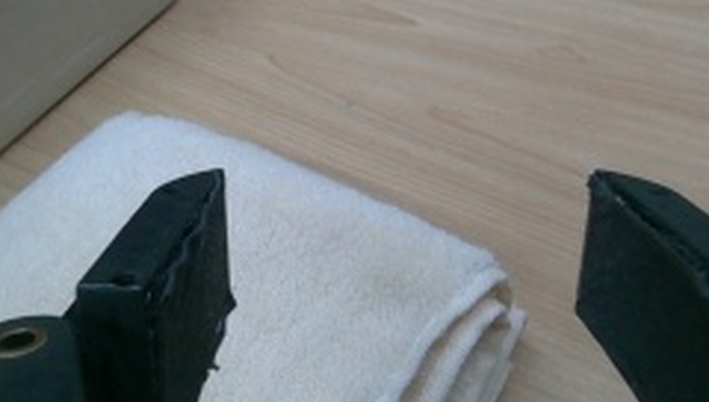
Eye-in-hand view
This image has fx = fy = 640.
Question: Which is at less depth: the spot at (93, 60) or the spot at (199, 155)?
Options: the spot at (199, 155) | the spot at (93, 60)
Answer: the spot at (199, 155)

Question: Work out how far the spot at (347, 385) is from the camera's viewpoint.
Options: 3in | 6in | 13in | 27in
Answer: 6in

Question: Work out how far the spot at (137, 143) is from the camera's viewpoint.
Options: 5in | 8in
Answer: 8in

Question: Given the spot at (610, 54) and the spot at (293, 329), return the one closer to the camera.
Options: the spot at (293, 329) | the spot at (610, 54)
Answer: the spot at (293, 329)

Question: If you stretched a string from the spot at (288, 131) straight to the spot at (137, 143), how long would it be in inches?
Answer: 3in.

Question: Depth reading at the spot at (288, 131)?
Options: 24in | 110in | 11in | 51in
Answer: 11in

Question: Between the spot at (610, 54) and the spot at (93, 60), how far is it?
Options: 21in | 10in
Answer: 10in

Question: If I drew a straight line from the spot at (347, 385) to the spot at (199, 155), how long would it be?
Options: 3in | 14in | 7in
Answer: 3in

